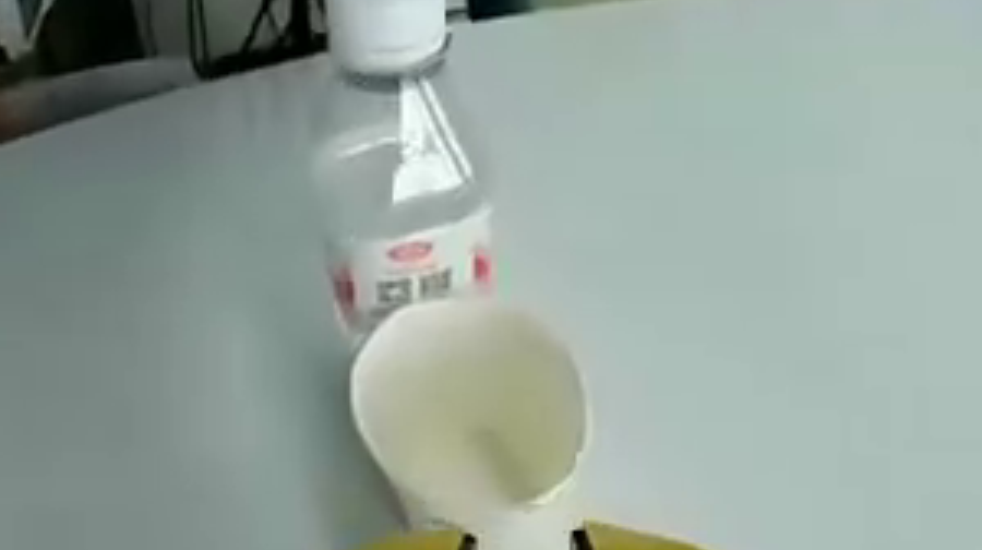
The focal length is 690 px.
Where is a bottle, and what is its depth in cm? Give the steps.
Pixel: (394, 152)
Opposite edges: (317, 158), (469, 132)
Span in pixels = sqrt((469 - 317)^2 + (158 - 132)^2) = 154 px
True span ≈ 4.4 cm
Distance from the camera = focal length * true span / span in pixels = 690 * 4.4 / 154 = 19.7 cm
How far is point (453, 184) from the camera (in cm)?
19.4
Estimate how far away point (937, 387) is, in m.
0.28
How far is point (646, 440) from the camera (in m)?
0.27
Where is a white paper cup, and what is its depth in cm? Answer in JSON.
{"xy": [466, 397], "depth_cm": 22.7}
